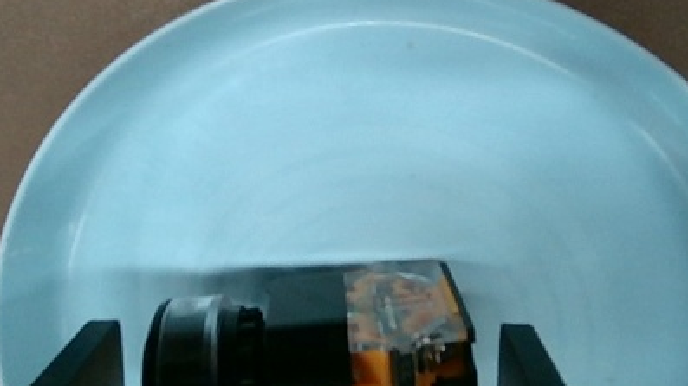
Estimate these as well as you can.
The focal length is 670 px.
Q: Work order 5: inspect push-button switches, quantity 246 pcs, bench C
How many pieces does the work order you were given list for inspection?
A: The work order lists 246 pieces.
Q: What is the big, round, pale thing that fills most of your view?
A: It is a light blue plate.
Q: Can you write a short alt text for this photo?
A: A black and orange device with a clear section lies between two dark gripper fingers on a light blue plate.
Q: Report the depth value at the light blue plate located at <484, 120>. Report lengths in inches. Digits only.
A: 5.9
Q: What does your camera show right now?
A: I see a round, pale blue plate on a brown surface, with a black part that has an orange and clear end lying on it between my dark gripper fingers.
